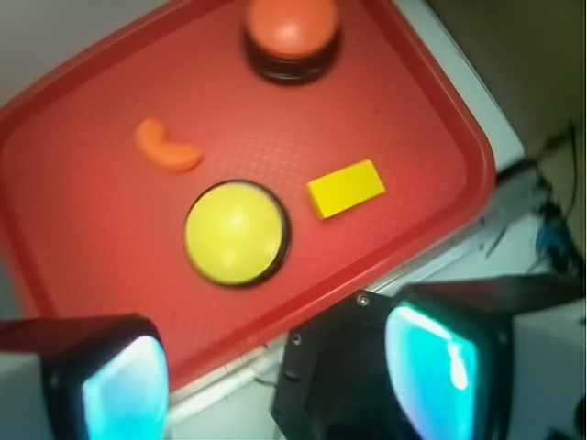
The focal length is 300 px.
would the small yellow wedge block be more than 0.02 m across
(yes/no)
Yes.
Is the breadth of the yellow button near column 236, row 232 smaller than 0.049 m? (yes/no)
No.
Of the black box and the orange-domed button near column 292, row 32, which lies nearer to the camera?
The black box.
